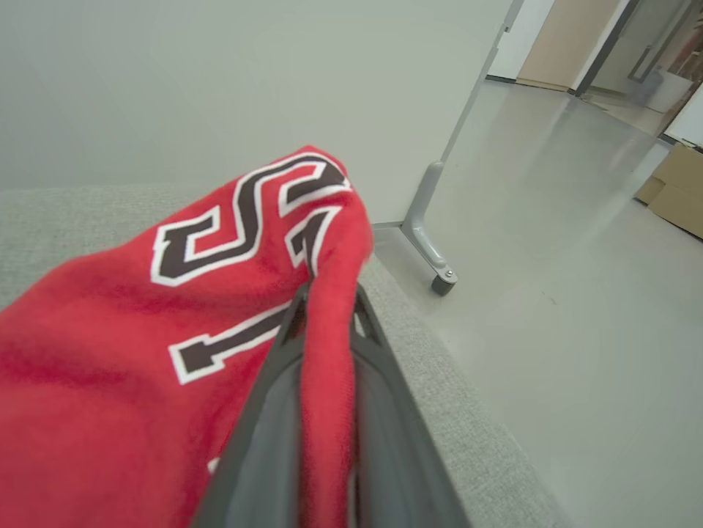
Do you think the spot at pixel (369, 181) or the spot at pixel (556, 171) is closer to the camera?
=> the spot at pixel (369, 181)
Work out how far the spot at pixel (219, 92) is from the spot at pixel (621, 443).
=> roughly 0.893 m
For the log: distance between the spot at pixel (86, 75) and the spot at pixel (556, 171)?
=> roughly 1.755 m
